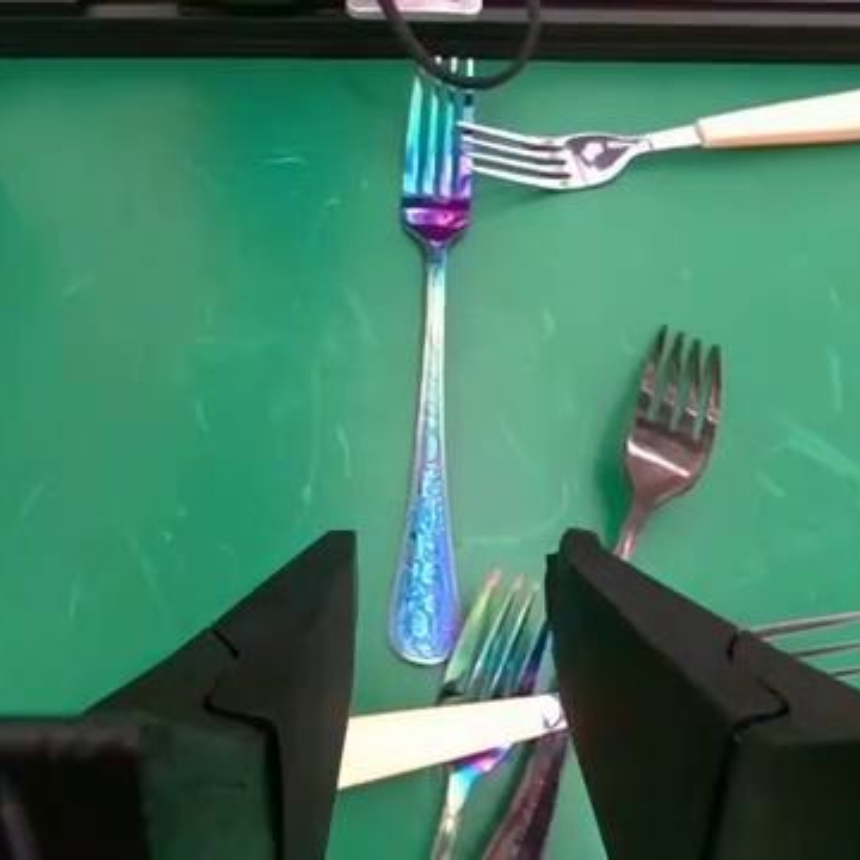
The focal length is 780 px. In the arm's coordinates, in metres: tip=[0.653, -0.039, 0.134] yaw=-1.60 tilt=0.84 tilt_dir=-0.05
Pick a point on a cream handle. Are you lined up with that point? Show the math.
Cream handle: at (426, 741)
Going straight down, the gripper lands at: (405, 697)
Error right in the image: about 0.004 m
Error up in the image: about -0.013 m
Image right, in the arm's axes = (cos(yaw), sin(yaw)) = (cos(-1.60), sin(-1.60)) = (-0.029, -1.000)
Image up, in the arm's axes = (-sin(yaw), cos(yaw)) = (1.000, -0.029)
Move = error right * image right + error up * image up = 0.004 * (-0.029, -1.000) + (-0.013) * (1.000, -0.029) = (-0.013, -0.004) m
Target = tip + move = (0.653, -0.039) + (-0.013, -0.004) = (0.640, -0.043) m
Distance to move = sqrt((-0.013)^2 + (-0.004)^2) = 0.014 m
Lined up (within 0.02 m)? 0.014 < 0.02, so yes
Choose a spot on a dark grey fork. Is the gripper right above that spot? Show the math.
Dark grey fork: at (670, 431)
Going straight down, the gripper lands at: (405, 697)
Error right in the image: about 0.081 m
Error up in the image: about 0.075 m
Image right, in the arm's axes = (cos(yaw), sin(yaw)) = (cos(-1.60), sin(-1.60)) = (-0.029, -1.000)
Image up, in the arm's axes = (-sin(yaw), cos(yaw)) = (1.000, -0.029)
Move = error right * image right + error up * image up = 0.081 * (-0.029, -1.000) + 0.075 * (1.000, -0.029) = (0.073, -0.083) m
Target = tip + move = (0.653, -0.039) + (0.073, -0.083) = (0.726, -0.122) m
Distance to move = sqrt(0.073^2 + (-0.083)^2) = 0.111 m
Lined up (within 0.02 m)? 0.111 >= 0.02, so no
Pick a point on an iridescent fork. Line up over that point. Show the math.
Iridescent fork: at (426, 409)
Going straight down, the gripper lands at: (405, 697)
Error right in the image: about 0.007 m
Error up in the image: about 0.087 m
Image right, in the arm's axes = (cos(yaw), sin(yaw)) = (cos(-1.60), sin(-1.60)) = (-0.029, -1.000)
Image up, in the arm's axes = (-sin(yaw), cos(yaw)) = (1.000, -0.029)
Move = error right * image right + error up * image up = 0.007 * (-0.029, -1.000) + 0.087 * (1.000, -0.029) = (0.087, -0.010) m
Target = tip + move = (0.653, -0.039) + (0.087, -0.010) = (0.740, -0.049) m
Distance to move = sqrt(0.087^2 + (-0.010)^2) = 0.088 m
Lined up before the move (within 0.02 m)? 0.088 >= 0.02, so no
